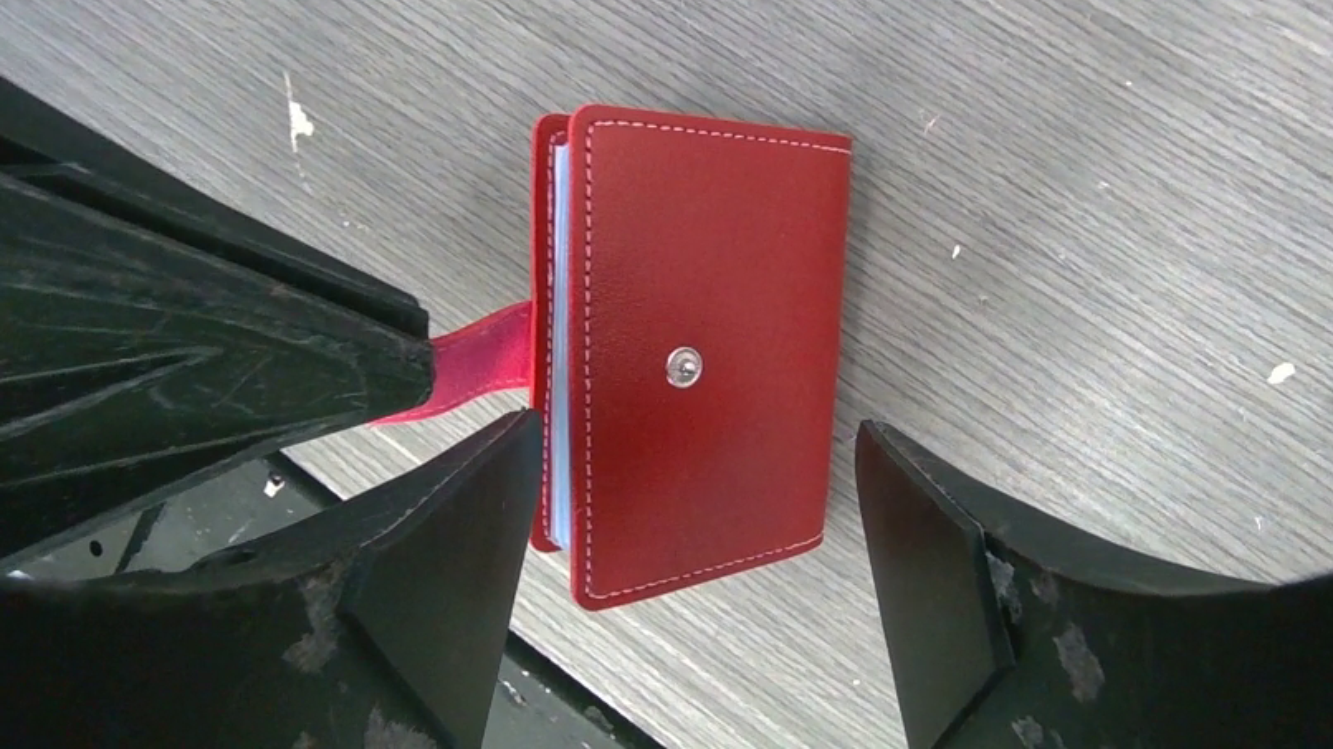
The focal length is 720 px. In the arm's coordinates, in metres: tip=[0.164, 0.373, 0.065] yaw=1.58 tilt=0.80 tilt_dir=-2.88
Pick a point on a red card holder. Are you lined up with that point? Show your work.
Red card holder: at (702, 371)
Going straight down, the gripper lands at: (701, 426)
Gap right in the picture ≈ -0.001 m
Gap up in the picture ≈ 0.012 m
Picture right, in the arm's axes = (cos(yaw), sin(yaw)) = (cos(1.58), sin(1.58)) = (-0.009, 1.000)
Picture up, in the arm's axes = (-sin(yaw), cos(yaw)) = (-1.000, -0.009)
Move = gap right * picture right + gap up * picture up = -0.001 * (-0.009, 1.000) + 0.012 * (-1.000, -0.009) = (-0.012, -0.001) m
New position = tip + move = (0.164, 0.373) + (-0.012, -0.001) = (0.152, 0.372) m
Distance to move = sqrt((-0.012)^2 + (-0.001)^2) = 0.012 m
Lined up (within 0.02 m)? 0.012 < 0.02, so yes
